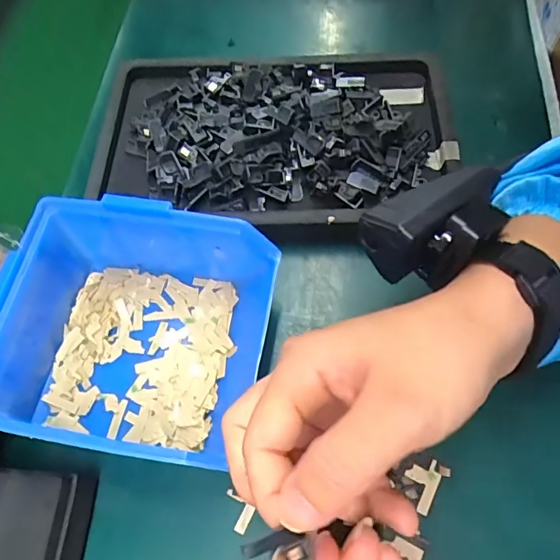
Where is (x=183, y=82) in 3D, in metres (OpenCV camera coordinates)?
(-0.071, -0.146, 0.353)

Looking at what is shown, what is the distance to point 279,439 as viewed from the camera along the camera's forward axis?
0.175 metres

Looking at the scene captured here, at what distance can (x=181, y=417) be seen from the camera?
26.2cm

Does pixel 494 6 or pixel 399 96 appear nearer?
pixel 399 96

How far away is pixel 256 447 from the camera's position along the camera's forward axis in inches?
6.89

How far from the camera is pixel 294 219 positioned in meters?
0.300

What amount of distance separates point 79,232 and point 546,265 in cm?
23.9

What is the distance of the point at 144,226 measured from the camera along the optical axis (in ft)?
0.863

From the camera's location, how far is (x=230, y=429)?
0.203 metres

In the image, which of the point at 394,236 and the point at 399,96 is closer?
the point at 394,236

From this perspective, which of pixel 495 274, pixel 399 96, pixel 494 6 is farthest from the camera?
pixel 494 6

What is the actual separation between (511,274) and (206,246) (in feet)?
0.513

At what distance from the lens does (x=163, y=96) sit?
1.136 ft

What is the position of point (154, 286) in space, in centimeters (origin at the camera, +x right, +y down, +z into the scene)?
(-7.9, 0.4, 30.1)

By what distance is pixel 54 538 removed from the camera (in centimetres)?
21.8

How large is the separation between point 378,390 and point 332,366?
0.022 metres

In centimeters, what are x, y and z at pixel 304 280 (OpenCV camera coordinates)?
(1.6, 0.1, 30.7)

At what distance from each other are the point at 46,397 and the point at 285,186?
19.2cm

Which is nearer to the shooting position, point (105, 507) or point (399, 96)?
point (105, 507)

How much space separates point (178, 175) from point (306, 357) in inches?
7.29

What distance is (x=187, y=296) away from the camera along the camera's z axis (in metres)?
0.297

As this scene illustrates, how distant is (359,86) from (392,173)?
78 millimetres

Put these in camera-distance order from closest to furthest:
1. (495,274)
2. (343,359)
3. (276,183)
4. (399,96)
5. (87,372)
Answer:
(343,359), (495,274), (87,372), (276,183), (399,96)
